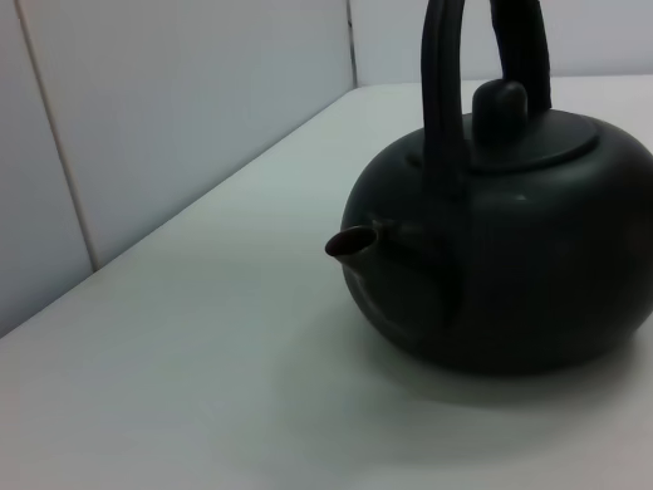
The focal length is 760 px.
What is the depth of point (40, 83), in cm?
42.6
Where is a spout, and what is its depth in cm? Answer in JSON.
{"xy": [352, 246], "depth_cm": 26.5}
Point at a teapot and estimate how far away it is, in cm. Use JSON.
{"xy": [496, 246], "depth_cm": 27.2}
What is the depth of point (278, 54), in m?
0.630
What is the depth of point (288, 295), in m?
0.405
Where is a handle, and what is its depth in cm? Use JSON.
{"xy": [519, 27], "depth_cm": 31.0}
